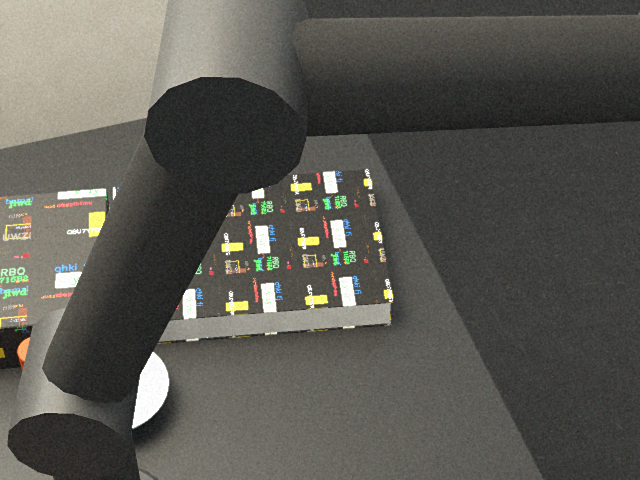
What's the range from the camera to the book at pixel (x=290, y=263)?
approx. 1.058 metres
Which of these two is further from the camera: the spot at pixel (x=363, y=218), the spot at pixel (x=147, y=60)?
the spot at pixel (x=147, y=60)
What's the camera's distance to the spot at pixel (x=591, y=478)?
approx. 1.824 metres
